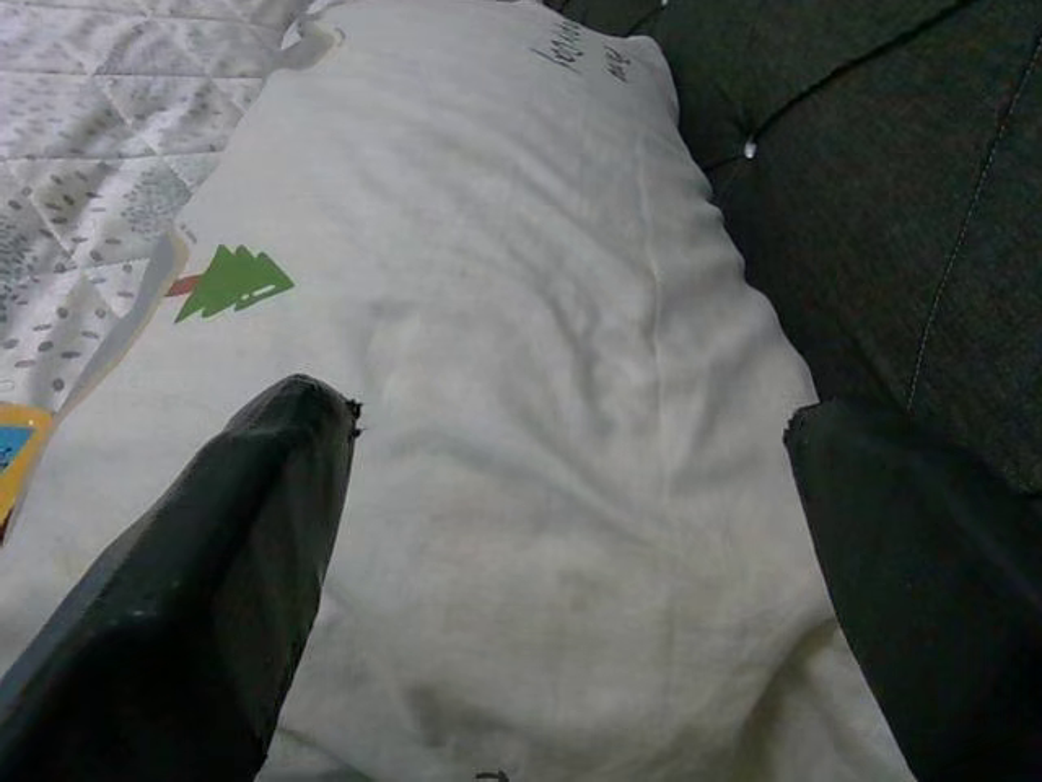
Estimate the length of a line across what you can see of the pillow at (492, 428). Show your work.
True size ≈ 30.4 cm
Endpoints: (177, 232), (819, 631)
Size in the image = √((819 − 177)² + (631 − 232)²) = 756 px
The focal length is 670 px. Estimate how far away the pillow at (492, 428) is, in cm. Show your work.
Depth = focal length × true size ÷ size in the image = 670 × 30.4 ÷ 756 = 26.9 cm
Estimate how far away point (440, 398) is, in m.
0.218
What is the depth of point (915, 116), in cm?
32.3
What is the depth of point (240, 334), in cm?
23.3
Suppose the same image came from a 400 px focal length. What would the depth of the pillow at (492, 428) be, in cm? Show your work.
Depth = focal length × true size ÷ size in the image = 400 × 30.4 ÷ 756 = 16.1 cm
